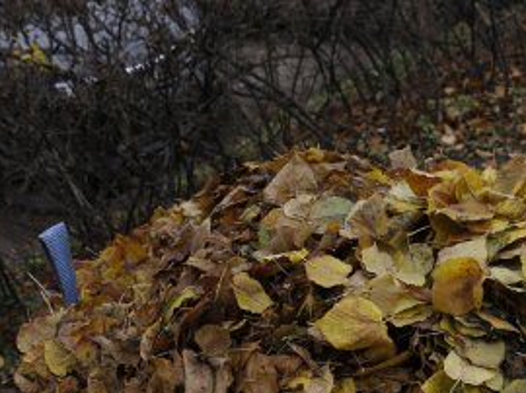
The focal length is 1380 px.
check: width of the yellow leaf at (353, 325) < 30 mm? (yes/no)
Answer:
no
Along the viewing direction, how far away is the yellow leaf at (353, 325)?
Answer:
1625 mm
